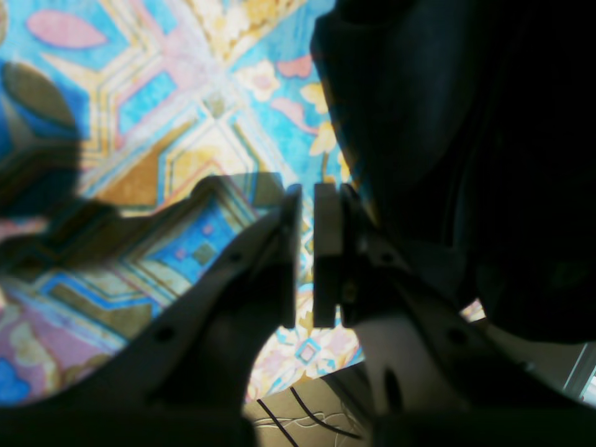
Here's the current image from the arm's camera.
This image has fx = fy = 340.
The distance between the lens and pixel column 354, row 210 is 10.0 centimeters.
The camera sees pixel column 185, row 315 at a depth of 6.8 centimeters.
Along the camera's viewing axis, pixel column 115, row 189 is 11.0 centimeters out.
